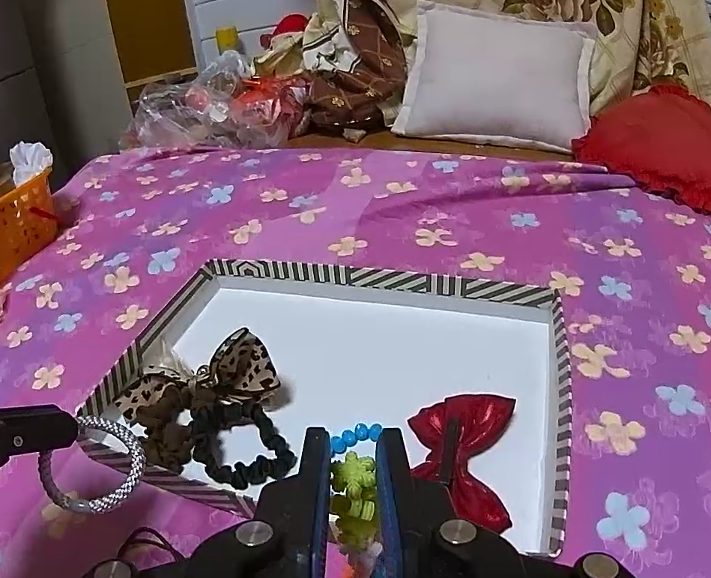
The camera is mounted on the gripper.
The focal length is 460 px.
Q: For this image, determine the depth of the striped tray located at (x=561, y=394). Use cm.
A: 27.5 centimeters.
Q: How far apart, point to point, are the spot at pixel (x=367, y=277) and the striped tray located at (x=561, y=394)? Use cm.
A: 19.1 centimeters.
Q: what is distance of the spot at pixel (x=697, y=296) to the camera
Use cm.
A: 38.0 centimeters.
Q: Estimate how far from the lens the spot at pixel (x=322, y=300) is. Use cm.
A: 42.1 centimeters.
Q: The spot at pixel (x=677, y=174): more than 35 centimeters from the lens or not? Write 1 for yes and 0 for no.
A: 1
Q: need distance the spot at pixel (x=115, y=113) to the spot at pixel (x=697, y=296)
Use cm.
A: 175.3 centimeters.
Q: I'd like the distance from the camera to the spot at pixel (x=115, y=113). Use cm.
A: 144.8 centimeters.
